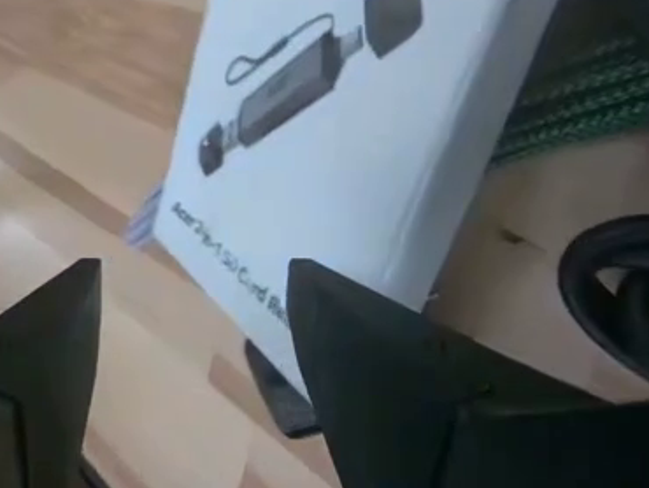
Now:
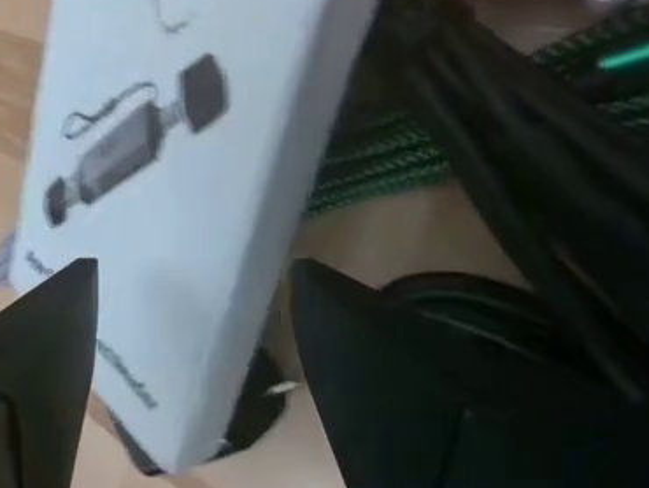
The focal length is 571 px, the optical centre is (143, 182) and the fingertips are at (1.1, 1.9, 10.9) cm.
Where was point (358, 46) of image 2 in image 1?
out of view
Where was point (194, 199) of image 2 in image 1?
[374, 126]
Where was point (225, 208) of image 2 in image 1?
[411, 131]
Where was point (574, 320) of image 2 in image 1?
out of view
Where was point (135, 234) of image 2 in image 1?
[297, 177]
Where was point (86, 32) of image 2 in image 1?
out of view
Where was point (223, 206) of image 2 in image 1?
[409, 129]
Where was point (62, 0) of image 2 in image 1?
out of view
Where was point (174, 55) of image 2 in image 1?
out of view
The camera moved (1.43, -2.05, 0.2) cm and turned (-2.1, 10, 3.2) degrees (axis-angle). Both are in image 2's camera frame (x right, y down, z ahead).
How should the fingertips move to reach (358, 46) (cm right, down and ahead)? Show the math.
In image 1: out of view, so can't triangulate
Depth ≈ 9.8 cm
Right of the camera = (x − centre x) × depth ÷ focal length = (358 − 143) × 9.8 ÷ 571 = 3.7 cm
Down from the camera = (y − centre y) × depth ÷ focal length = (46 − 182) × 9.8 ÷ 571 = -2.3 cm
Offset = (right, down, depth) − fingertips = (3.7, -2.3, 9.8) − (1.1, 1.9, 10.9) = (2.6, -4.2, -1.1) cm
Between the fingers? no
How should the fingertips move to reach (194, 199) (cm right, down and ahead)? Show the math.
In image 1: (374, 126)
Lens distortion: small
Without the rotation = (374, 126) rotated by (2.1, -10, -3.2) degrees = (262, 99)
Shift in y = 99 − 199 = -100 px
Pixels from centre = 99 − 182 = -83 px
Depth = (focal length × move down − pixels from centre × move ahead) ÷ shift = (571 × (-2.05) − (-83) × 0.2) ÷ (-100) = (-1170.55 − (-16.6)) ÷ (-100) = -1153.95 ÷ (-100) = 11.5 cm
Right of the camera = (x − centre x) × depth ÷ focal length = (194 − 143) × 11.5 ÷ 571 = 1.0 cm
Down from the camera = (y − centre y) × depth ÷ focal length = (199 − 182) × 11.5 ÷ 571 = 0.3 cm
Offset = (right, down, depth) − fingertips = (1.0, 0.3, 11.5) − (1.1, 1.9, 10.9) = (-0.1, -1.6, 0.6) cm
Between the fingers? maybe
